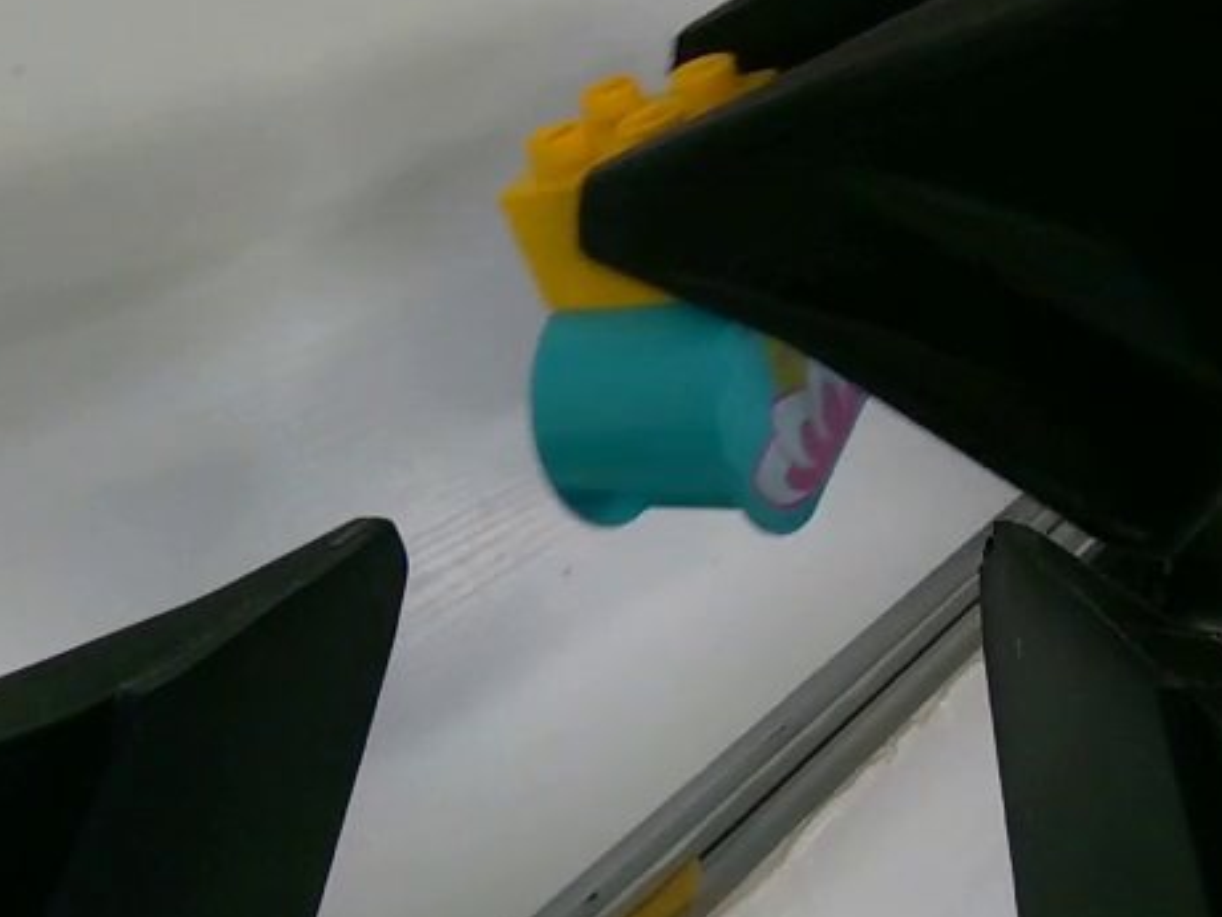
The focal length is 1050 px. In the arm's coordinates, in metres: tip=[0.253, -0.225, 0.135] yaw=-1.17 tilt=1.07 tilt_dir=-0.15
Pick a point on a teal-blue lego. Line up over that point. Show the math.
Teal-blue lego: pixel (649, 397)
Going straight down, the gripper lands at: (316, 490)
Error right in the image ≈ -0.011 m, after correcting for the viewing angle (in raw pixels, the point is right of the landing spot)
Error up in the image ≈ 0.022 m
Image right, in the arm's axes = (cos(yaw), sin(yaw)) = (cos(-1.17), sin(-1.17)) = (0.390, -0.921)
Image up, in the arm's axes = (-sin(yaw), cos(yaw)) = (0.921, 0.390)
Move = error right × image right + error up × image up = -0.011 × (0.390, -0.921) + 0.022 × (0.921, 0.390) = (0.016, 0.019) m
Goal = tip + move = (0.253, -0.225) + (0.016, 0.019) = (0.269, -0.206) m
Length of the move = √(0.016² + 0.019²) = 0.025 m
Already lined up (within 0.02 m)? 0.025 ≥ 0.02, so no
